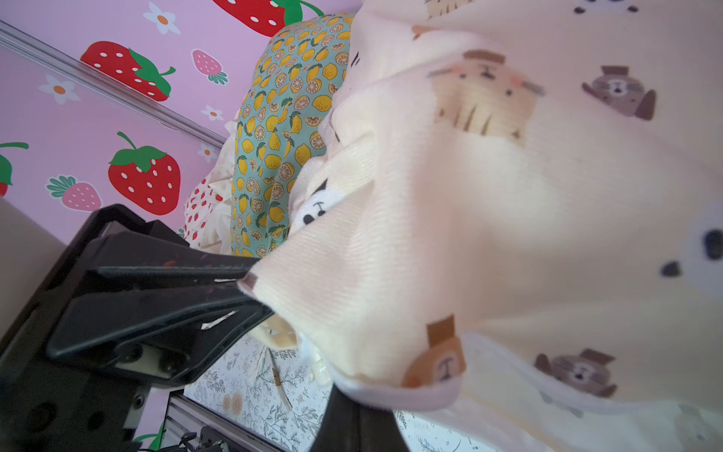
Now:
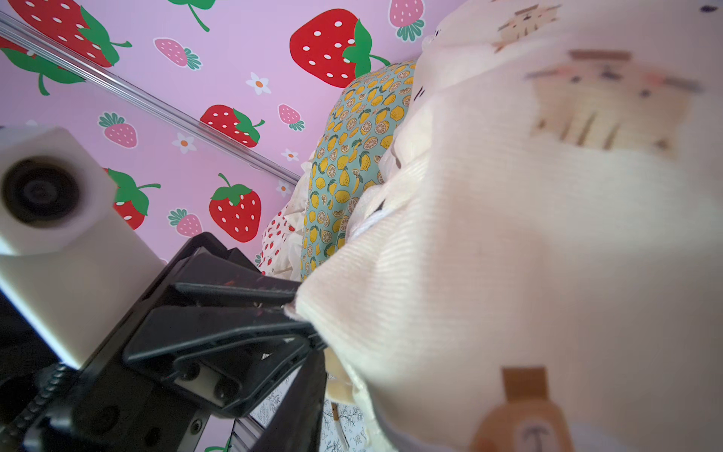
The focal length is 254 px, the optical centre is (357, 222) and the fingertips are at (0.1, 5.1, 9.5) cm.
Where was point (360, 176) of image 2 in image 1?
[292, 140]
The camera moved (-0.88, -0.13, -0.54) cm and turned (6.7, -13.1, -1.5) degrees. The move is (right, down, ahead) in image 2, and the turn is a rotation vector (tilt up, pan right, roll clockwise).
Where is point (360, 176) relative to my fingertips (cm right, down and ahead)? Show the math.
Same point in image 1: (292, 140)
Lens distortion: small
Without the rotation = (292, 140) rotated by (-6.7, 13.1, 1.5) degrees = (354, 173)
Parallax in x = 354 − 360 = -6 px, too small to triangulate
Depth ≈ 33.5 cm
Right of the camera ≈ 0.5 cm
Down from the camera ≈ -5.7 cm
From the fingertips = (right, down, depth) − fingertips = (0.5, -5.7, 33.5) − (0.1, 5.1, 9.5) = (0.4, -10.8, 24.0) cm
Between the fingers? no
